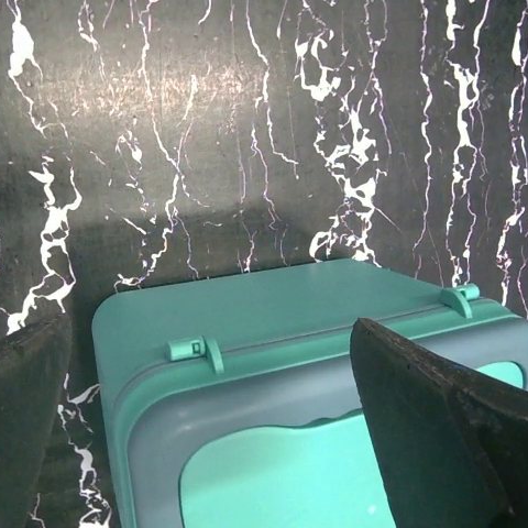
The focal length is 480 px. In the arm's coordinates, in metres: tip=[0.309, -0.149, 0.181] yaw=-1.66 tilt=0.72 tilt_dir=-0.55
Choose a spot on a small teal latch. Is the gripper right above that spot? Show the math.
Small teal latch: at (187, 349)
Spot straight below the gripper: (115, 236)
Error right in the image ≈ 0.005 m
Error up in the image ≈ -0.026 m
Image right, in the arm's axes = (cos(yaw), sin(yaw)) = (cos(-1.66), sin(-1.66)) = (-0.089, -0.996)
Image up, in the arm's axes = (-sin(yaw), cos(yaw)) = (0.996, -0.089)
Move = error right × image right + error up × image up = 0.005 × (-0.089, -0.996) + (-0.026) × (0.996, -0.089) = (-0.026, -0.003) m
Target = tip + move = (0.309, -0.149) + (-0.026, -0.003) = (0.283, -0.152) m
Length of the move = √((-0.026)² + (-0.003)²) = 0.026 m
Lined up (within 0.02 m)? 0.026 ≥ 0.02, so no
